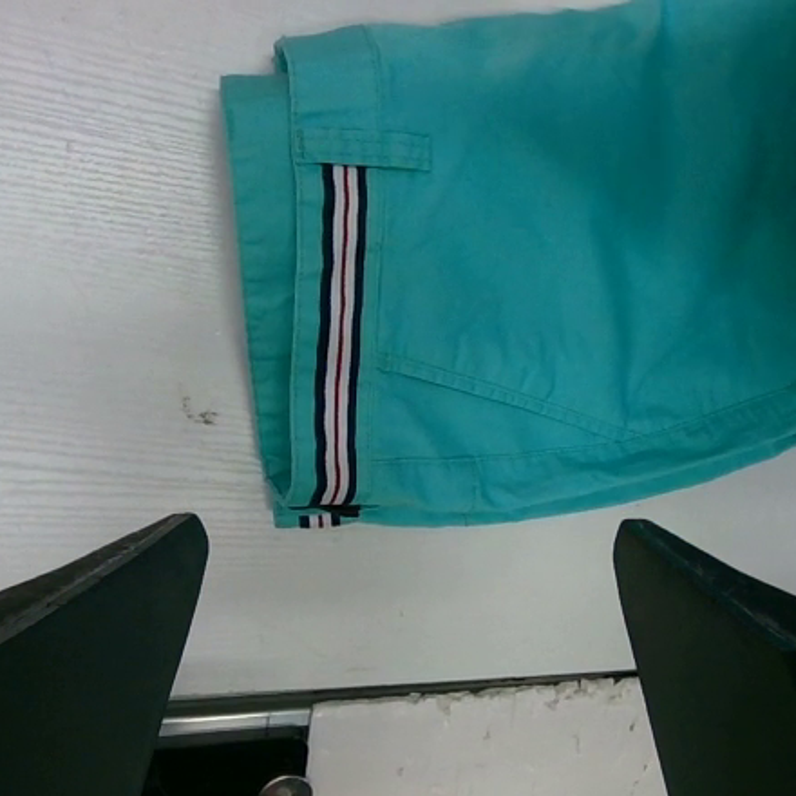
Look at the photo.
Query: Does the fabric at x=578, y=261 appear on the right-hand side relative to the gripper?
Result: Yes
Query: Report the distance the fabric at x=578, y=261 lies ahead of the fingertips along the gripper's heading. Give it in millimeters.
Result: 201 mm
